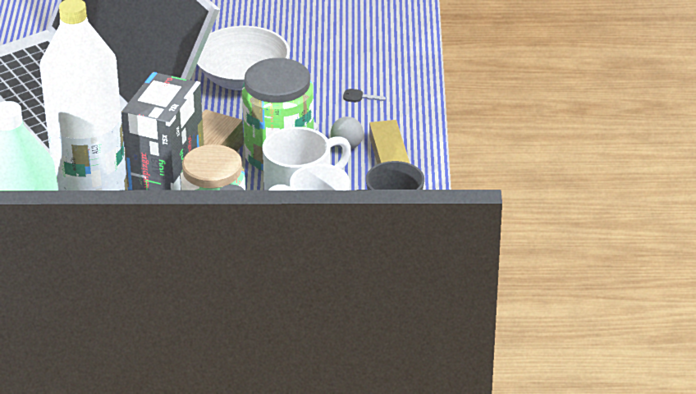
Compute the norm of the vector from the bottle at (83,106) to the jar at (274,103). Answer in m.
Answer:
Around 0.27 m.
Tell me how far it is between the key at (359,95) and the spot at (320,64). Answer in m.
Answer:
They're about 0.10 m apart.
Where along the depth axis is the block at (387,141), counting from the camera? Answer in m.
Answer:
Approximately 2.59 m.
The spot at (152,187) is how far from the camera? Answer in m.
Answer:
Roughly 2.48 m.
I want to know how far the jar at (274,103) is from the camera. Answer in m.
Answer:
Roughly 2.51 m from the viewpoint.
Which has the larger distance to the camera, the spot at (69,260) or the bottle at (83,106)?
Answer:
The bottle at (83,106) is the farther one.
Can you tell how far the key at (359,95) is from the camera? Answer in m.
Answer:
Around 2.71 m.
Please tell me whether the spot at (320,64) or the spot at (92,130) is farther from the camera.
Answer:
The spot at (320,64) is the more distant one.
